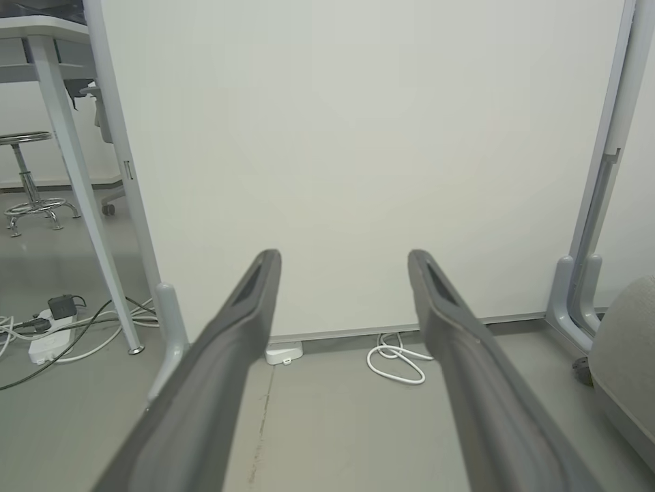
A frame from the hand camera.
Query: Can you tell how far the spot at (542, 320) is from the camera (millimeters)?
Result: 912 mm.
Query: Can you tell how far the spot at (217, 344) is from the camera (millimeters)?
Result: 69 mm.
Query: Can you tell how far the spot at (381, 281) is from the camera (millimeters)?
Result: 775 mm.
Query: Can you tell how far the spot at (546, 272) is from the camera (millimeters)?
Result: 787 mm.
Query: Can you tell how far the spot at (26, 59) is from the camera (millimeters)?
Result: 714 mm.
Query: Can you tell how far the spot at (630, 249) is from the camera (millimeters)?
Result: 767 mm.
